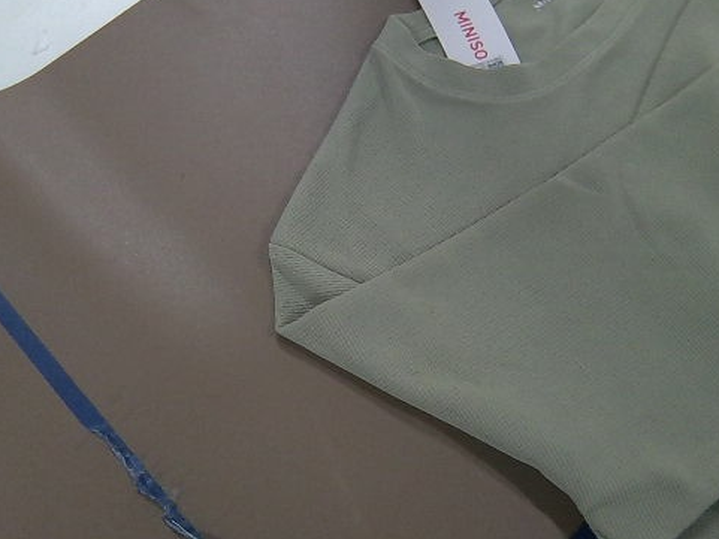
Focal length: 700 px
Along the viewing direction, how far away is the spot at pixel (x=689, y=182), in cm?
~38.5 centimeters
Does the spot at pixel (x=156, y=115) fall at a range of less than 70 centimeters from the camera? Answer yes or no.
Yes
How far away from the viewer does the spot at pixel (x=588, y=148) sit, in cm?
~40.1 centimeters
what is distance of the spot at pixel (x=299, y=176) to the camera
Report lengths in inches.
~15.6 inches
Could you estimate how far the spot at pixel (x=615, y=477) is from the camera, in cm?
~31.9 centimeters
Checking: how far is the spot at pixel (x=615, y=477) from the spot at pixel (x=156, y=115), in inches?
~12.5 inches
